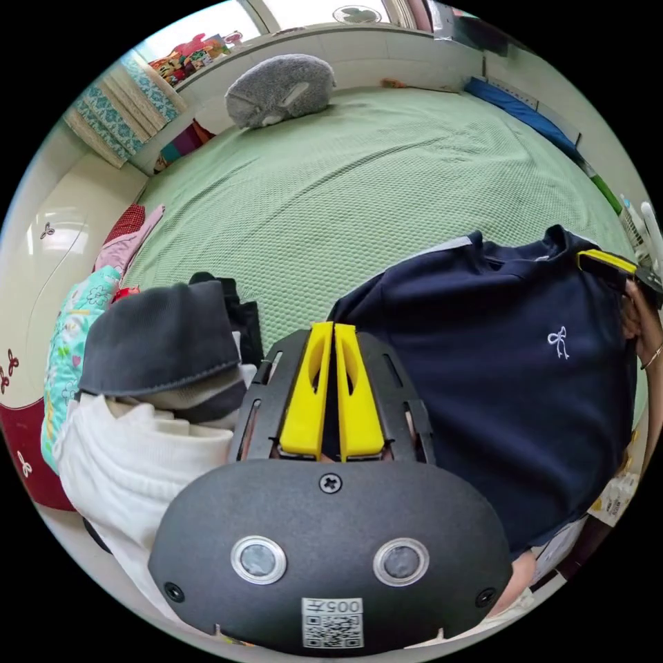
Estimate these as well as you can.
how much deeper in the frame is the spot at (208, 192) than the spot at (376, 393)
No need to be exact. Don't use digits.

Thirty centimetres.

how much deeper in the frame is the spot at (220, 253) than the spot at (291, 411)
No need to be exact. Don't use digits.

Twenty-two centimetres.

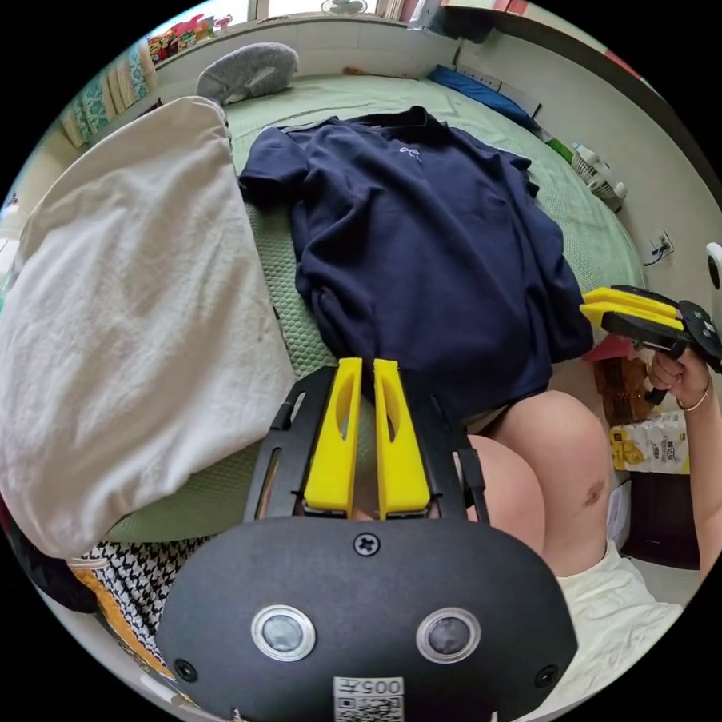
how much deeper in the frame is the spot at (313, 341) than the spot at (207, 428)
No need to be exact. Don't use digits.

Nine centimetres.

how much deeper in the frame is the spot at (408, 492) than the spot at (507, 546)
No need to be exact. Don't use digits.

Two centimetres.

